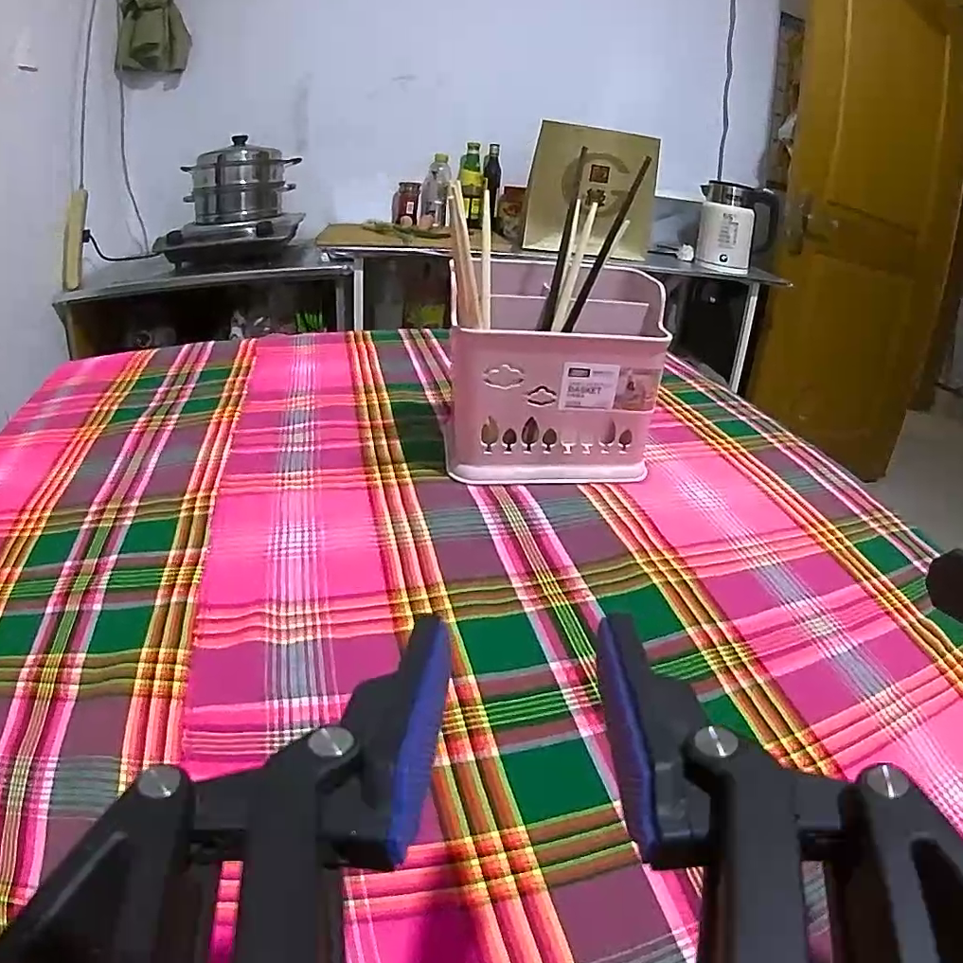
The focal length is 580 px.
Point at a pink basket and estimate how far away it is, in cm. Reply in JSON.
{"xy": [545, 408], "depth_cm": 38.9}
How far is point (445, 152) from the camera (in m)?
1.478
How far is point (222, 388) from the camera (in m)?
0.510
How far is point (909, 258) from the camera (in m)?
1.546
